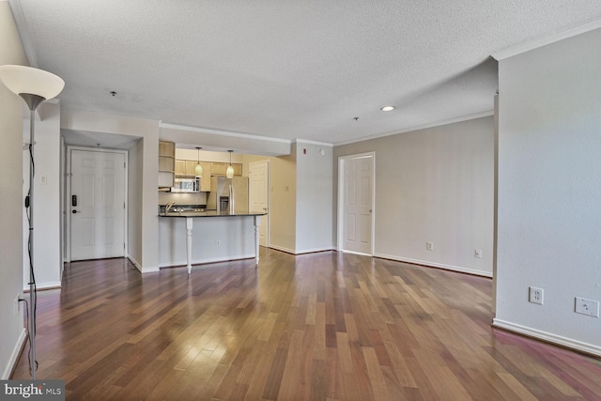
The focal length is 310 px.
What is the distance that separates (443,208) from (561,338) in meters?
2.80

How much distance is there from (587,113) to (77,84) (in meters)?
4.49

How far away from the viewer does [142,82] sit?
124 inches

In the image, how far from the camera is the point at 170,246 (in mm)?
4973

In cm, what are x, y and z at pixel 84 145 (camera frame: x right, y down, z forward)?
(-364, -93, 520)

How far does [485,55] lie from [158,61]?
9.25 feet

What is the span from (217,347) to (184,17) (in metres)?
2.33

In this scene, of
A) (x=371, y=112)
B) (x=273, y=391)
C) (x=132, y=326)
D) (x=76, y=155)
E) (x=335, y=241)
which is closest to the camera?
(x=273, y=391)

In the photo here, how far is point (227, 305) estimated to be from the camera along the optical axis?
321cm

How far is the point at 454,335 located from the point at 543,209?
3.96 feet

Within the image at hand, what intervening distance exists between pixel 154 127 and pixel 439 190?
4.51m

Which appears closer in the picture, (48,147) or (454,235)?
(48,147)

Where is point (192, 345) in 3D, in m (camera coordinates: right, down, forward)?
(-0.81, 1.09, 2.33)

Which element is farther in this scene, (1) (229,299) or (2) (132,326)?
(1) (229,299)

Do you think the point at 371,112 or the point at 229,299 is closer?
the point at 229,299

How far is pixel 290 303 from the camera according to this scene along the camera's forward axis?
328cm

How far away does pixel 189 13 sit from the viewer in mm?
2010

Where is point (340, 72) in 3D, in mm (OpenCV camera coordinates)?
(380, -1215, 2938)

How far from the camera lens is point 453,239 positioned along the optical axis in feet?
15.8

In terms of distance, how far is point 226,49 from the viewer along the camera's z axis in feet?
8.14

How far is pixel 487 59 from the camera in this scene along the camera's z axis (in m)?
2.70

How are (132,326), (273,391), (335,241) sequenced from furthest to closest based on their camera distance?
(335,241) > (132,326) > (273,391)

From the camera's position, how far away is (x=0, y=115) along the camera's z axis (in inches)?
68.9
